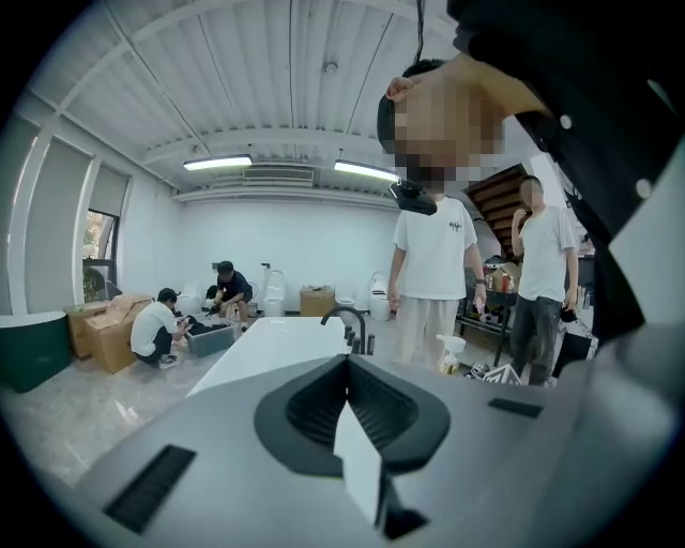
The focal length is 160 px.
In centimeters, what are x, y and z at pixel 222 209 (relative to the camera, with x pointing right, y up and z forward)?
(-260.5, 142.9, 287.9)

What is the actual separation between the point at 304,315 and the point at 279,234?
1743 mm

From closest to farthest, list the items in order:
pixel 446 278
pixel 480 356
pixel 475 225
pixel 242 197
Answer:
pixel 446 278 < pixel 480 356 < pixel 242 197 < pixel 475 225

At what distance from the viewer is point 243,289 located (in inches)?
84.39

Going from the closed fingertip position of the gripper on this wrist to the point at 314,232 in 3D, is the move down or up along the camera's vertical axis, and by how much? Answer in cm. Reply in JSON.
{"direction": "up", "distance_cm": 94.9}

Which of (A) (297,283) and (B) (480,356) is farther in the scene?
(A) (297,283)

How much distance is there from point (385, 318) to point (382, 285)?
0.756 metres

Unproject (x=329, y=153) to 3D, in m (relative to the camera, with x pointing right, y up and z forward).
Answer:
(-0.218, 1.922, 2.198)

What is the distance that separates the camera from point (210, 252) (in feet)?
9.470

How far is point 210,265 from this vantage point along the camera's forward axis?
2.903 m

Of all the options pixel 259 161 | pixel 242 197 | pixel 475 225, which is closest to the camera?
pixel 259 161

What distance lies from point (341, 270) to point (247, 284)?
1.874 meters

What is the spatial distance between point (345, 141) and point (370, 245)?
2176mm

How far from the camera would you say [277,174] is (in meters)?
2.416

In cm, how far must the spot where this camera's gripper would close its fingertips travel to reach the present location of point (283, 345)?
100.2

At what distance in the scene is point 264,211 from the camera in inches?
121.44

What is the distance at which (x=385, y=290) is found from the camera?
356.8cm

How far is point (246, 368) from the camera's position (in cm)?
67.0

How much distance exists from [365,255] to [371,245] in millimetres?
268

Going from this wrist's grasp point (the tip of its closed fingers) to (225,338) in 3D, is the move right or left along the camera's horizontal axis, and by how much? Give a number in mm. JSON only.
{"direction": "left", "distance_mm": 1442}

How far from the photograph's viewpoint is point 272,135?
158.3 cm

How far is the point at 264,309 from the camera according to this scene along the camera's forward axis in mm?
2588

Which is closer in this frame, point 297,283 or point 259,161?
point 259,161

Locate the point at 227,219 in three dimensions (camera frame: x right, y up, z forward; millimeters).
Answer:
(-2456, 1181, 2925)

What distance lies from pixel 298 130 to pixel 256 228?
82.32 inches

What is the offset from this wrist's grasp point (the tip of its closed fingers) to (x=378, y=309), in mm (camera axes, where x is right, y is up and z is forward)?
(711, -651, 3102)

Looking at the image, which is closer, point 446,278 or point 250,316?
point 446,278
